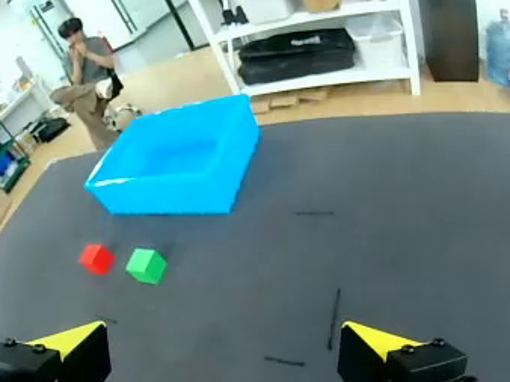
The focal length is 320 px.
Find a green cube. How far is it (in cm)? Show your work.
Position in the image: (147, 264)
Edges: (131, 258), (164, 274)
Size in the image = √((164 − 131)² + (274 − 258)²) = 37 px
True size ≈ 4.3 cm
Depth = focal length × true size / size in the image = 320 × 4.3 / 37 = 37.2 cm
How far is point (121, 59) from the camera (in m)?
3.76
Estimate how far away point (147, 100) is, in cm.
283.6
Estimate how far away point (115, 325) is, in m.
0.35
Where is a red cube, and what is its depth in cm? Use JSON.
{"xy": [95, 257], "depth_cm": 39.8}
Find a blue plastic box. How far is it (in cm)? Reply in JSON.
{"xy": [180, 160], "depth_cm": 51.4}
